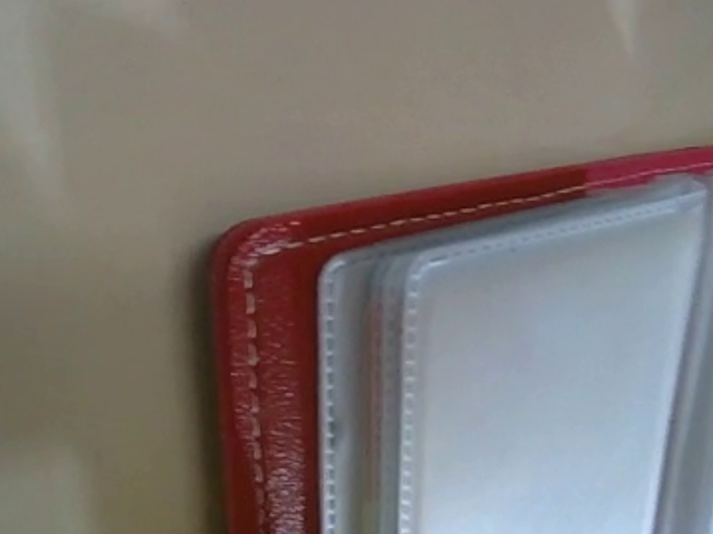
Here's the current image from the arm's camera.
**quick q: the spot at pixel 420,324 farther from cam than the spot at pixel 700,90? Write 1 for yes and 0 for no.**
0

**what depth is the spot at pixel 193,461 at
No need to be exact.**
89 mm

**camera to the spot at pixel 398,175 distance pls
No need to be exact.**
96 mm

**Camera-to-spot at pixel 531,185 range? No need to be exact.**
107 mm

**What's the depth to the spot at pixel 290,32? No need to be exact.**
83 mm

**How far away from the viewer does the spot at pixel 20,451 sit? No need to be exact.**
77 mm

**How long would a straight line from the spot at pixel 20,451 to the spot at pixel 531,185 be? No need to be exact.**
72 mm

**I'd like to know the distance between the spot at pixel 700,90 and the spot at pixel 193,461. No need to be exact.**
97 mm

